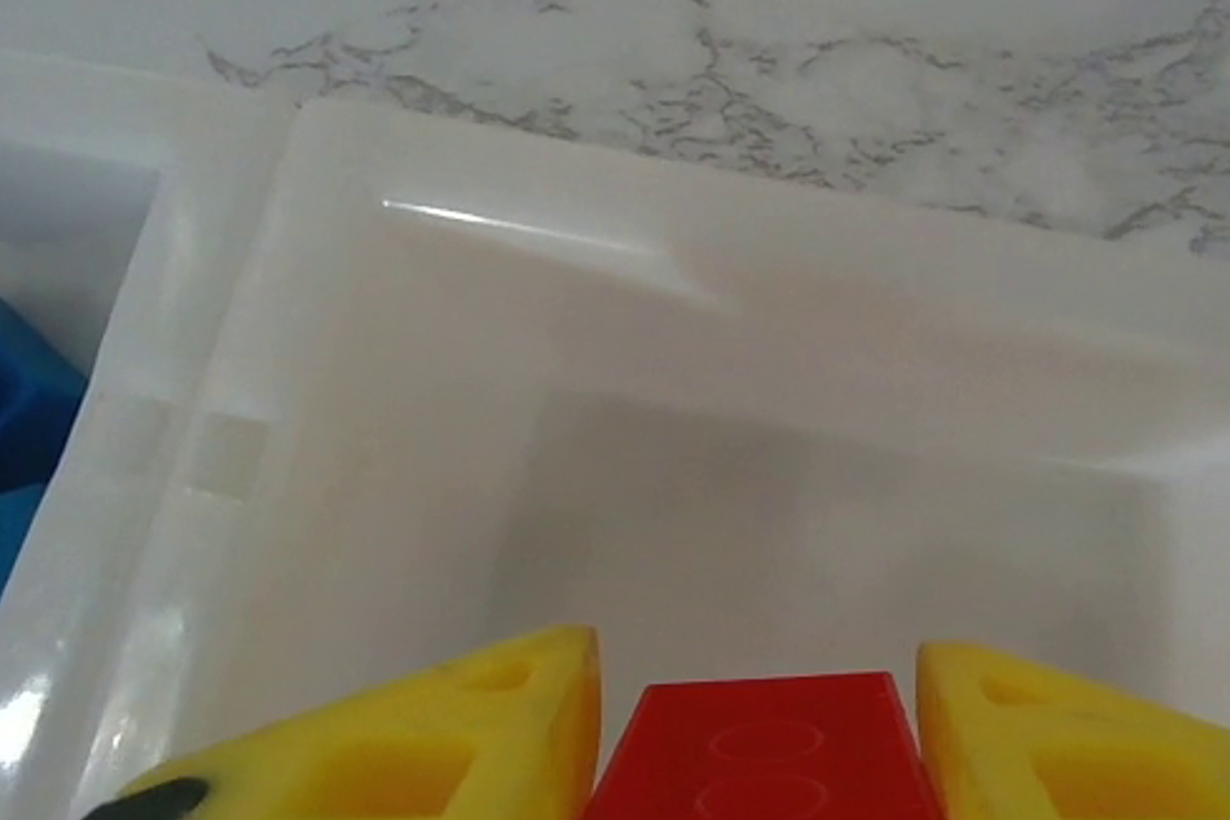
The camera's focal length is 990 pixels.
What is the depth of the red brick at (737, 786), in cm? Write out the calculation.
Actual span ≈ 2.8 cm
Edge pixels: (597, 786), (929, 786)
Span in the image = 929 - 597 = 332 px
Depth = focal length · actual span / span in the image = 990 · 2.8 / 332 = 8.3 cm
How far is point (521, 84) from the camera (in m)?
0.18
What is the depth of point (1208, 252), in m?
0.17
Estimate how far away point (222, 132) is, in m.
0.09
